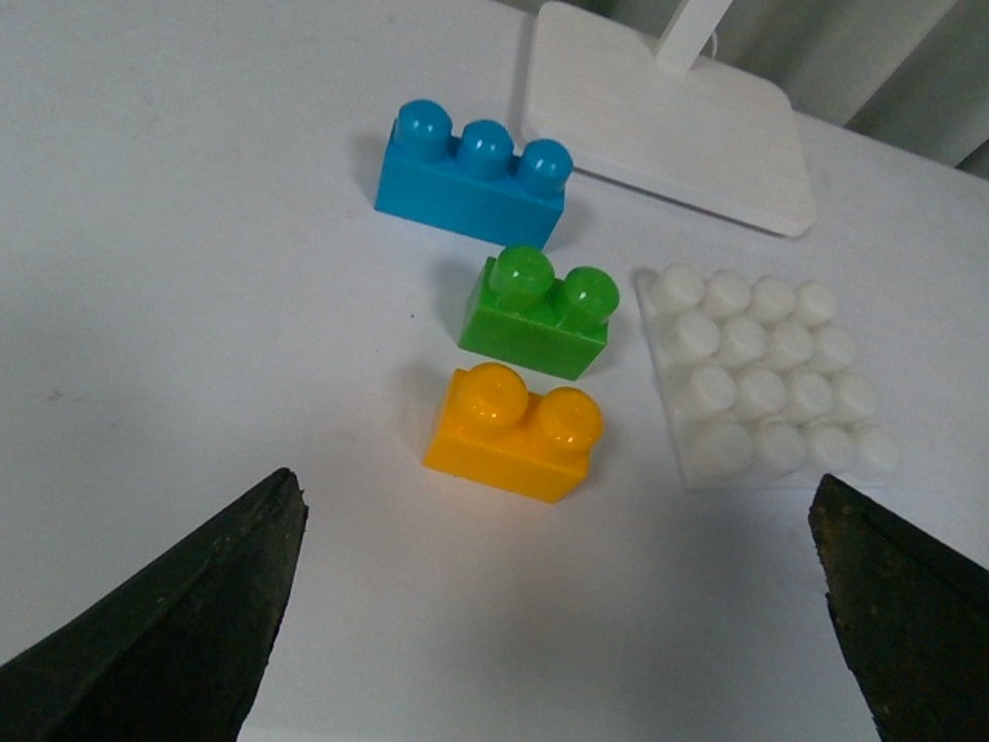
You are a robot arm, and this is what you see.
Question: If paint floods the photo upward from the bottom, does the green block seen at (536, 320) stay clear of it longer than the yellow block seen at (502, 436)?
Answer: yes

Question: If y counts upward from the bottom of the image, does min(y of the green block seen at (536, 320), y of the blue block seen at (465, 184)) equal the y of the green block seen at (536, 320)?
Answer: yes

